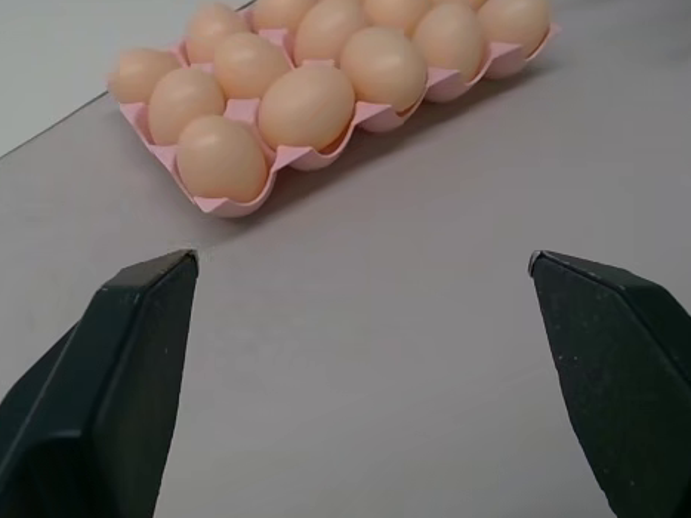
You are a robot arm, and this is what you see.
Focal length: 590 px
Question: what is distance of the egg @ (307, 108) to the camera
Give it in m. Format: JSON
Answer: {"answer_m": 0.26}

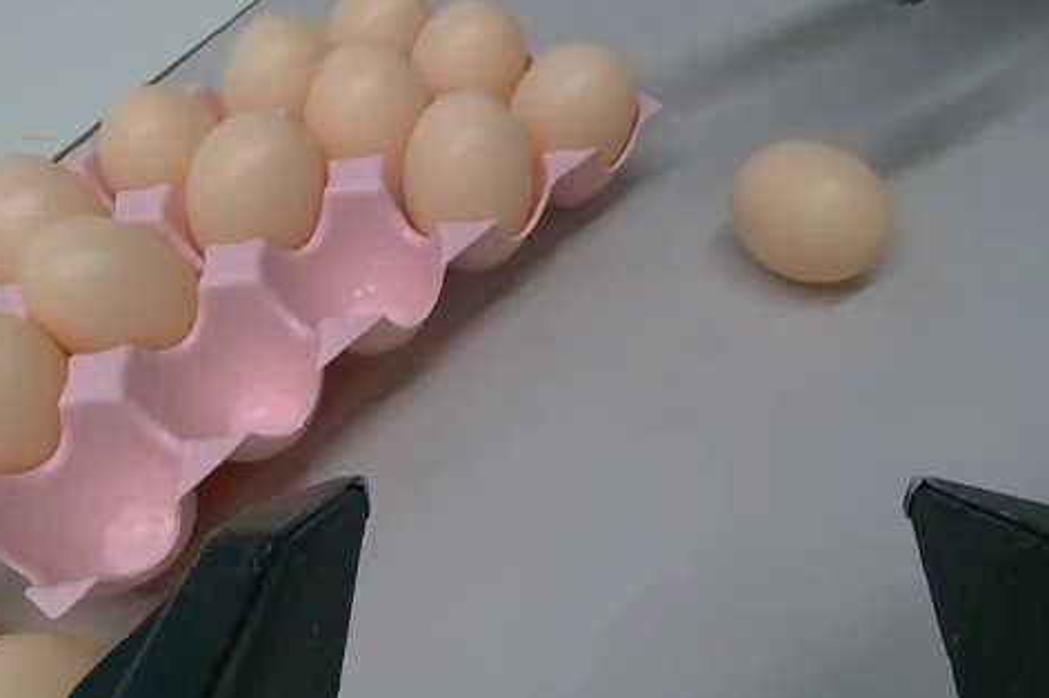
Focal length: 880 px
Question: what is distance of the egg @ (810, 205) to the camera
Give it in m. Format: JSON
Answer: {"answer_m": 0.23}

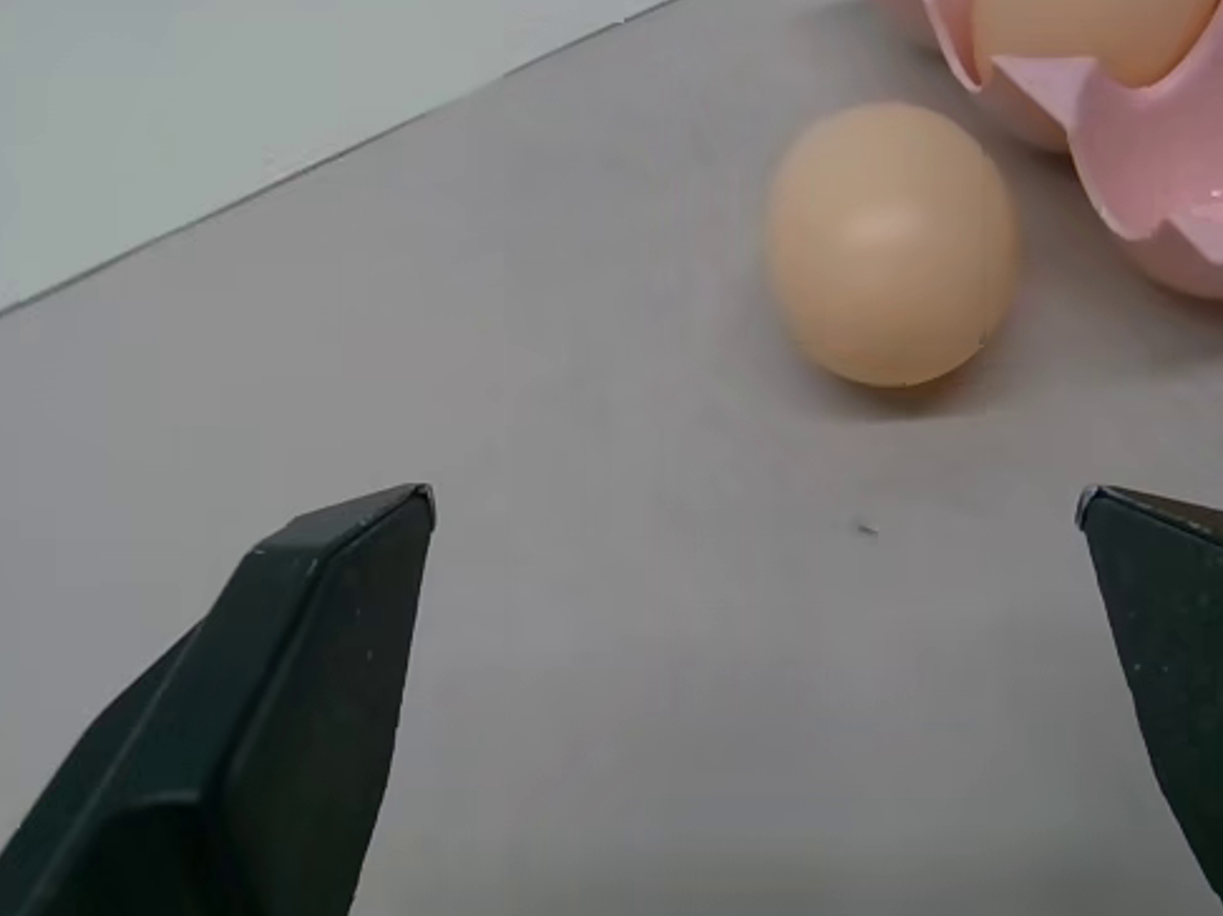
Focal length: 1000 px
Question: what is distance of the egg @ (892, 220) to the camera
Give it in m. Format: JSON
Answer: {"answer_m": 0.14}

